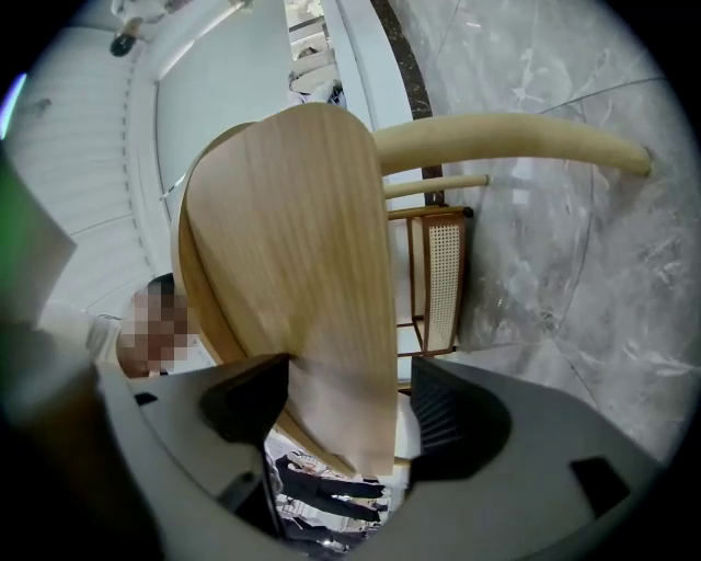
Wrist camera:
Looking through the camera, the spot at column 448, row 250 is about 19.2 inches away.
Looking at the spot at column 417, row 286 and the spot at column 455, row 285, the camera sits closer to the spot at column 455, row 285.
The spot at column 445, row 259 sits 19.7 inches from the camera.
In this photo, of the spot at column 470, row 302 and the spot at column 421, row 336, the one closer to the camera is the spot at column 470, row 302.
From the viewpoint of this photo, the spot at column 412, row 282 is 33.6 inches away.
